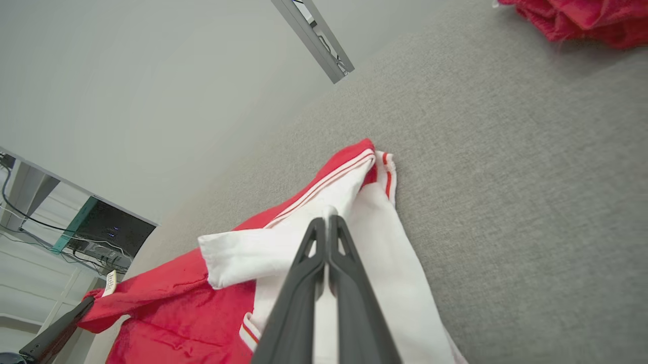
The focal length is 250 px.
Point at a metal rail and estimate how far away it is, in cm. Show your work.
Pixel: (314, 37)
Edge pixels: (303, 42), (327, 23)
Apparent size = sqrt((327 - 303)^2 + (42 - 23)^2) = 31 px
True size ≈ 6.9 cm
Distance = focal length * true size / apparent size = 250 * 6.9 / 31 = 55.6 cm
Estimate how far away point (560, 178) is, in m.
0.123
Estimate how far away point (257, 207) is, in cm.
29.6
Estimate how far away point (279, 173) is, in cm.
31.3
